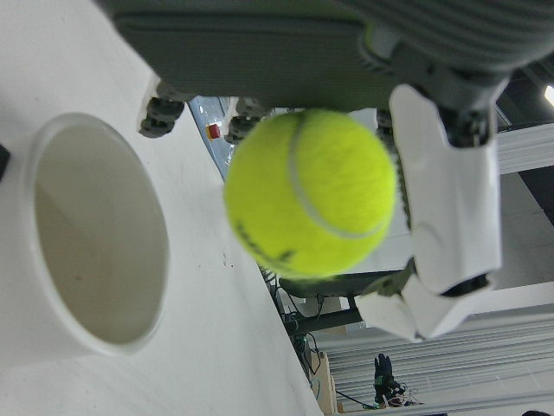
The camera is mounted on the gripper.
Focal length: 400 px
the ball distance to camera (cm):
10.0
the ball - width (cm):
5.0
